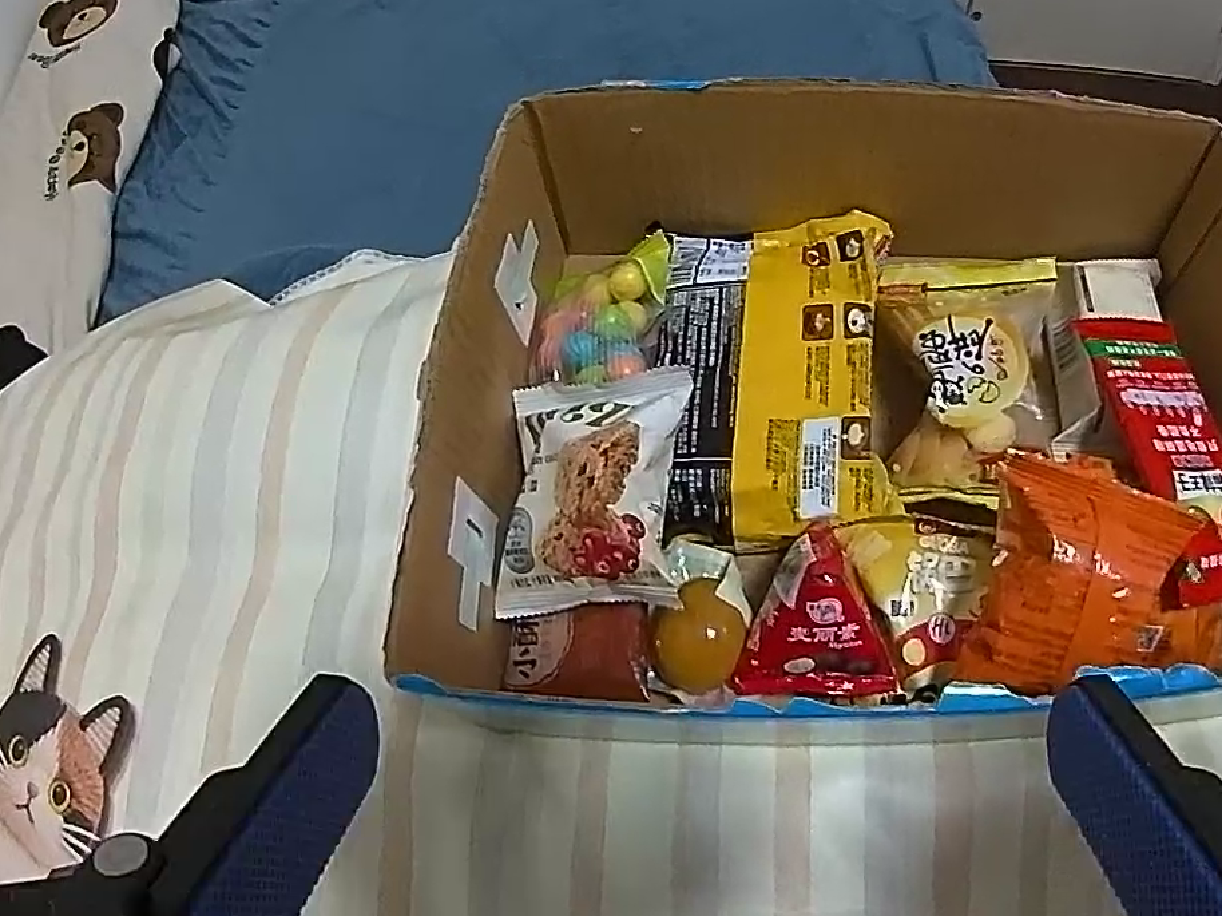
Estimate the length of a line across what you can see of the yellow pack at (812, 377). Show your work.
True size ≈ 5.2 cm
Opposite edges: (736, 378), (873, 377)
Apparent size = √((873 − 736)² + (378 − 377)²) = 137 px
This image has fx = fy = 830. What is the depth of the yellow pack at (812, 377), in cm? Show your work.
Depth = focal length × true size ÷ apparent size = 830 × 5.2 ÷ 137 = 31.5 cm
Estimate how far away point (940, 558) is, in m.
0.271
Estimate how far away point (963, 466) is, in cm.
30.9
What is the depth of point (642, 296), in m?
0.341
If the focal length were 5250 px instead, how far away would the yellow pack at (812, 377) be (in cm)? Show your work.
Depth = focal length × true size ÷ apparent size = 5250 × 5.2 ÷ 137 = 199.3 cm
